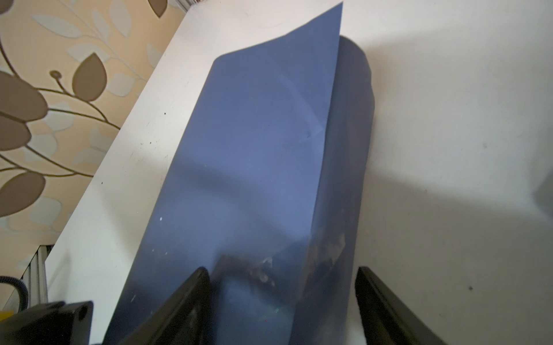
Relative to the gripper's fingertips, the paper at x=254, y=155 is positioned 0.015 meters to the left, 0.044 meters up and 0.039 meters forward.
